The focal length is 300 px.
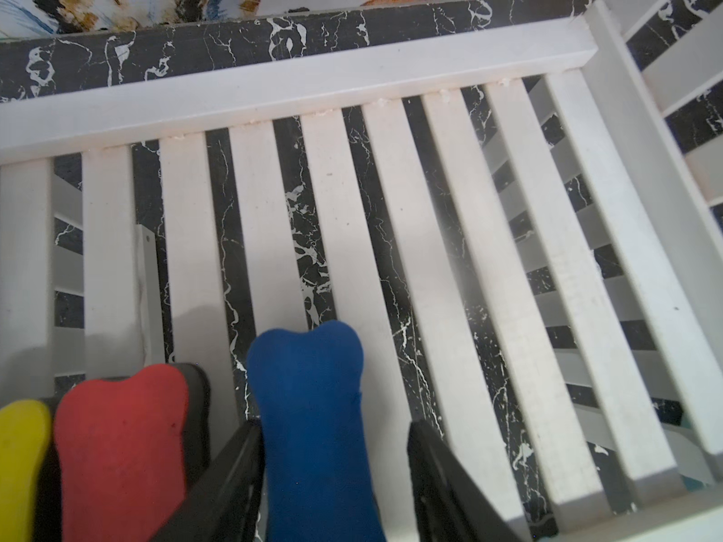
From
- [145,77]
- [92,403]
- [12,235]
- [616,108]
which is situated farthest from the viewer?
[145,77]

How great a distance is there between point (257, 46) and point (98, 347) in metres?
0.31

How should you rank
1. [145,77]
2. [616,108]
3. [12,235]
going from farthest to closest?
[145,77] > [616,108] > [12,235]

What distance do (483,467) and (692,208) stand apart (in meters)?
0.12

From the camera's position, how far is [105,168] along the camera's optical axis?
4.49 inches

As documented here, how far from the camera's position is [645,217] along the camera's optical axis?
140 millimetres

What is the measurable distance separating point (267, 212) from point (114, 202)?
60 millimetres

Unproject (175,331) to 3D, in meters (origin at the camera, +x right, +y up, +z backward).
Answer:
(-0.068, -0.020, -0.105)

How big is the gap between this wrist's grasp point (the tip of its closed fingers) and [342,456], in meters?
0.01

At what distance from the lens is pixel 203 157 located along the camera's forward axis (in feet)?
0.40

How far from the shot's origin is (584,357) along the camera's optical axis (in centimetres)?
12.4

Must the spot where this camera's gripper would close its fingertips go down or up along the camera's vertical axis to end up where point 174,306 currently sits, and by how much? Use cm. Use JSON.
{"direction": "up", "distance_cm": 3.7}

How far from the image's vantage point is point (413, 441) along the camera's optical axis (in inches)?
3.50

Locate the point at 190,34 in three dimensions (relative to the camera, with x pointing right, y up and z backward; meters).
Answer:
(-0.173, 0.223, -0.288)

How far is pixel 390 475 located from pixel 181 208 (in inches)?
4.75

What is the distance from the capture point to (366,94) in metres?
0.13

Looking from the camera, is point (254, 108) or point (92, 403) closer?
point (92, 403)

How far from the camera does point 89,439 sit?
3.21 inches

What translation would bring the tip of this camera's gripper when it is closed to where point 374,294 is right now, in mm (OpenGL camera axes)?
(12, 40, -22)

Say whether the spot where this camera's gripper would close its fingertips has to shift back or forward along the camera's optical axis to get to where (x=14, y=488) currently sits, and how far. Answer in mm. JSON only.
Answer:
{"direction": "back", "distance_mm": 19}

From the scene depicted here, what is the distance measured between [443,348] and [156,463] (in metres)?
0.10

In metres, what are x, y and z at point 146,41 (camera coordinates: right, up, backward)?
(-0.214, 0.214, -0.281)

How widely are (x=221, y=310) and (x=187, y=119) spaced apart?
0.07 meters

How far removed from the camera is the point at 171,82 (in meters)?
0.12

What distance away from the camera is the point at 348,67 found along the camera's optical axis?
0.13 m

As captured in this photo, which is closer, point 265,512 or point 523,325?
point 265,512

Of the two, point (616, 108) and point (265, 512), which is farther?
point (616, 108)
